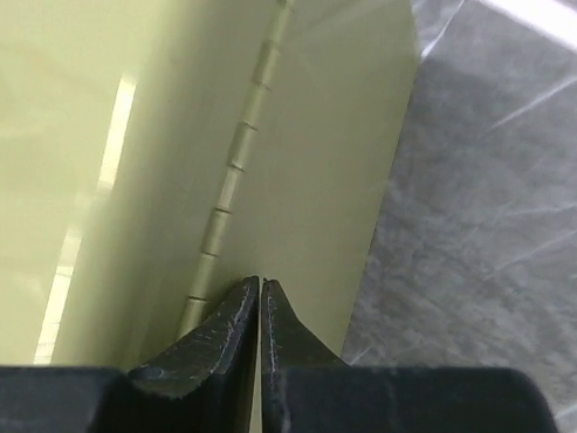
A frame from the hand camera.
Q1. What's the distance from my viewpoint to the spot at pixel (x=103, y=231)? Reply in plain English.
A1. 10.7 centimeters from the camera.

Q2. How far is the spot at pixel (x=22, y=339) away from the spot at pixel (x=310, y=252)? Reply in plain English.
A2. About 11.6 centimeters apart.

Q3. If you measured from the camera, how much farther would the spot at pixel (x=475, y=346) be than the spot at pixel (x=41, y=115)? Reply in plain English.
A3. It's 13.0 centimeters farther away.

